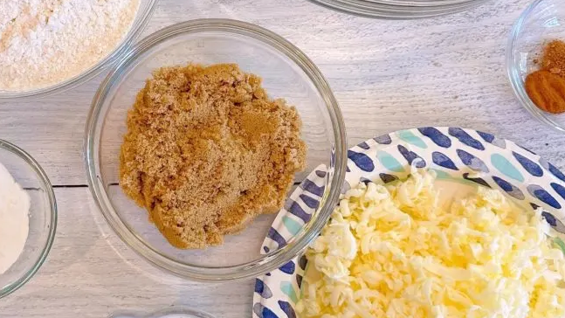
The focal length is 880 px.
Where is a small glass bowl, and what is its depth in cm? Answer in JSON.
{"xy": [277, 84], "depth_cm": 49.2}
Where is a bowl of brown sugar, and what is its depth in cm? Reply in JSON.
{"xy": [211, 148], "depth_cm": 44.9}
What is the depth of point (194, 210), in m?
0.455
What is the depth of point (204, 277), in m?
0.469
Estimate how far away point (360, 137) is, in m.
0.500
